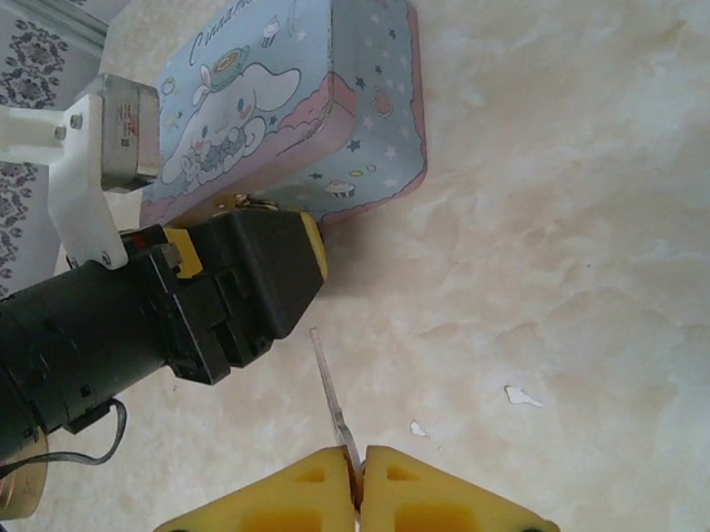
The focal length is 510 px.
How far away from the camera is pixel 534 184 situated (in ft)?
0.737

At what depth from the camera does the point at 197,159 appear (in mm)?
285

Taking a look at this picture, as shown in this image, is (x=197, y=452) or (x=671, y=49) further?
(x=197, y=452)

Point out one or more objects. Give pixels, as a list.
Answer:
- thin grey key (333, 389)

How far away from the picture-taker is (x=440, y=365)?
235mm

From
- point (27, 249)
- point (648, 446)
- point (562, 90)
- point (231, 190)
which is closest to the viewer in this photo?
point (648, 446)

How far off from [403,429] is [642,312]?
11.6 cm

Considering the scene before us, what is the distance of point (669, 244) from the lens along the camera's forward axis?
18.2cm

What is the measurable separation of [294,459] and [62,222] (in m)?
0.173

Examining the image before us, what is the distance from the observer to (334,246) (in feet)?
0.997

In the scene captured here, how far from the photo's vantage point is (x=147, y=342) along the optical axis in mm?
208

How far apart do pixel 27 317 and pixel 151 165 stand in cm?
7.8

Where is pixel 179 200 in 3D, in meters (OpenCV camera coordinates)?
(-0.100, -0.037, 0.288)

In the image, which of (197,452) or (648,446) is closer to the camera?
(648,446)

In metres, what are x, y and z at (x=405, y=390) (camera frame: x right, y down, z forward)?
(0.024, 0.061, 0.244)

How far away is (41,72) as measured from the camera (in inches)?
29.10

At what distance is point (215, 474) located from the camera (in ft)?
1.083

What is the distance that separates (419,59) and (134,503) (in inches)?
15.20
